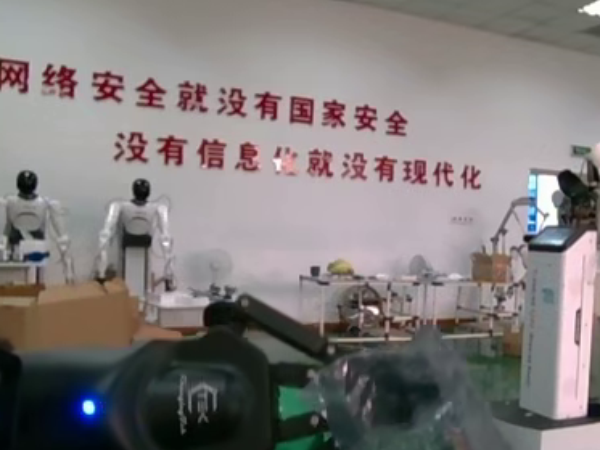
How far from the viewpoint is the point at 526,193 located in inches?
322.55

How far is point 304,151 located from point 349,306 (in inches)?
72.33

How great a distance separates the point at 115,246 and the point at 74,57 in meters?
1.979

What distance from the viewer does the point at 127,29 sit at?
22.155 ft

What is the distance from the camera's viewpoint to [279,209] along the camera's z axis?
7.237 metres

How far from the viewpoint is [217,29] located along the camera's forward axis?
703.3 centimetres

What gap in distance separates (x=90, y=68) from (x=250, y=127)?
5.585 feet

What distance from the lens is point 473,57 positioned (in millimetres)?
7988

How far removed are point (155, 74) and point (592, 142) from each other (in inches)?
230.89

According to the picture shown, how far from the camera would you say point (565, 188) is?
3.270 metres

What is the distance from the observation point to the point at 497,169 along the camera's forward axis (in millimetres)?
8065

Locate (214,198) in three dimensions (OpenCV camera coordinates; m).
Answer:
(-0.912, -0.282, 7.024)

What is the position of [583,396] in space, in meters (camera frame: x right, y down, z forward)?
(1.418, 0.860, 2.996)

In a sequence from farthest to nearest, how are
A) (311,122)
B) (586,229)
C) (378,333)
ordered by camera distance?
1. (311,122)
2. (378,333)
3. (586,229)

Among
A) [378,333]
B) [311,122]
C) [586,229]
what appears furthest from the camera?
[311,122]

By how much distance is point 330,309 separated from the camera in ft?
23.504

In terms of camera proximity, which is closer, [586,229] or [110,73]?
[586,229]

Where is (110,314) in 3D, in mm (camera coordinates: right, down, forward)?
(-494, 236, 1704)

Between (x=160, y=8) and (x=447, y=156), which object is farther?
(x=447, y=156)

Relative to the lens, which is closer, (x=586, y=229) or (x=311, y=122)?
(x=586, y=229)

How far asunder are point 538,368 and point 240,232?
4.514 meters

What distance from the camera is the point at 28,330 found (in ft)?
4.922

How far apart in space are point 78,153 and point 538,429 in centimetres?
533.2
